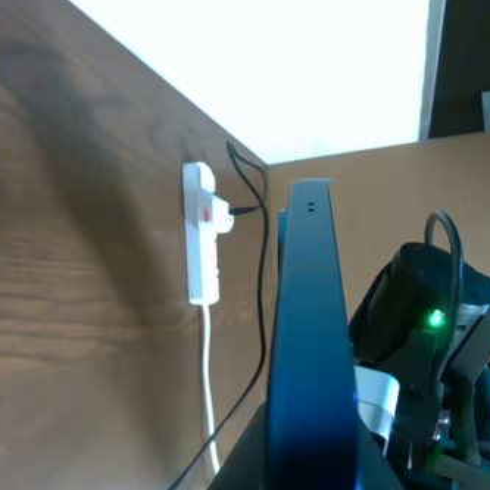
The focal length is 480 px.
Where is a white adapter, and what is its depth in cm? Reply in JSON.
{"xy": [208, 218], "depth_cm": 67.9}
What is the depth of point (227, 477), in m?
0.067
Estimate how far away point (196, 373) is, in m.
0.687
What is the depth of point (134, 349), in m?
0.539
